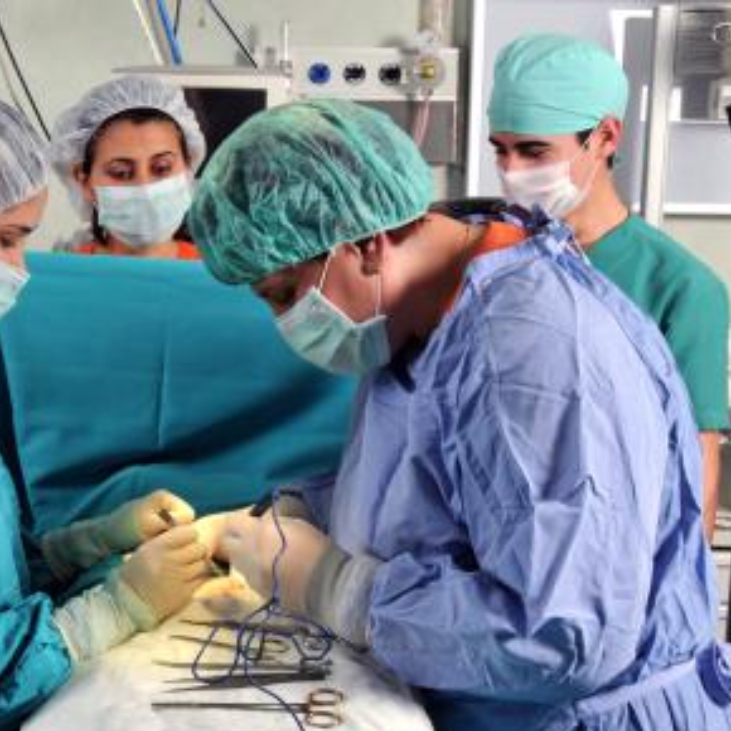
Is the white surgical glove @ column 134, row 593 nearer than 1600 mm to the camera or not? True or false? false
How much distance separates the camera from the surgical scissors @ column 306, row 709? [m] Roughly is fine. Roughly 2.35 m.
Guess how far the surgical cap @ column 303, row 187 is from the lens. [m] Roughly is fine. About 2.41 m from the camera.
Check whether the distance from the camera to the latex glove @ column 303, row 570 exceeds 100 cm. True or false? true
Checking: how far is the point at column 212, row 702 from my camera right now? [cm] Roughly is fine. It's roughly 238 cm from the lens.
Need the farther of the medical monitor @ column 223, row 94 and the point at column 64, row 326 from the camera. It would be the medical monitor @ column 223, row 94.
